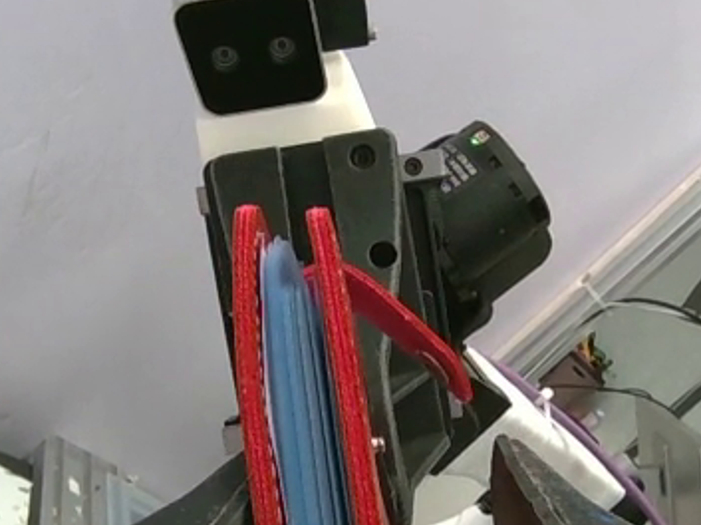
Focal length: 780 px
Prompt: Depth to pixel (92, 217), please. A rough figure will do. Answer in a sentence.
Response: Looking through the camera, pixel (92, 217) is about 24 inches away.

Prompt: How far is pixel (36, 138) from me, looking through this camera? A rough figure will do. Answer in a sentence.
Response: The distance between the lens and pixel (36, 138) is 22 inches.

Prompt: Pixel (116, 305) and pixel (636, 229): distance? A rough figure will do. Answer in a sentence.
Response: The distance separating pixel (116, 305) and pixel (636, 229) is roughly 20 inches.

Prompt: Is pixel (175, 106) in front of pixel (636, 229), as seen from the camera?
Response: yes

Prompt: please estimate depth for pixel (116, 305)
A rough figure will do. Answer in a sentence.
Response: From the look of it, pixel (116, 305) is 26 inches from the camera.

